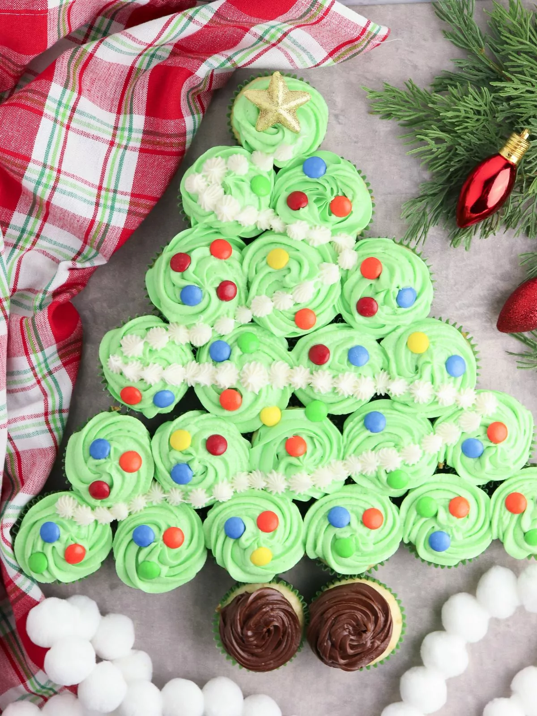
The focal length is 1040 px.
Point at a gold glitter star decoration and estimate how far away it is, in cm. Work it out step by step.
Pixel: (277, 104)
Edges: (244, 92), (296, 112)
Apparent size = sqrt((296 - 244)**2 + (112 - 92)**2) = 56 px
Actual size ~ 3.5 cm
Depth = focal length * actual size / apparent size = 1040 * 3.5 / 56 = 65.0 cm
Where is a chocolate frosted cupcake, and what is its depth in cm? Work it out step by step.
Pixel: (354, 624)
Edges: (308, 643), (399, 605)
Apparent size = sqrt((399 - 308)**2 + (643 - 605)**2) = 99 px
Actual size ~ 6.5 cm
Depth = focal length * actual size / apparent size = 1040 * 6.5 / 99 = 68.3 cm
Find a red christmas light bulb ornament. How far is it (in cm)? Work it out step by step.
Pixel: (491, 182)
Edges: (460, 226), (528, 130)
Apparent size = sqrt((528 - 460)**2 + (226 - 130)**2) = 118 px
Actual size ~ 7.5 cm
Depth = focal length * actual size / apparent size = 1040 * 7.5 / 118 = 66.1 cm
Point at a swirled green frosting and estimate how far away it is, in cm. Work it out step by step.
Pixel: (249, 397)
Edges: (232, 422), (264, 329)
Apparent size = sqrt((264 - 232)**2 + (422 - 329)**2) = 98 px
Actual size ~ 6.5 cm
Depth = focal length * actual size / apparent size = 1040 * 6.5 / 98 = 69.0 cm
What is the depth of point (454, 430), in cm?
68.7
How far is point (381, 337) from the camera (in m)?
0.695
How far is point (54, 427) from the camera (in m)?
0.735
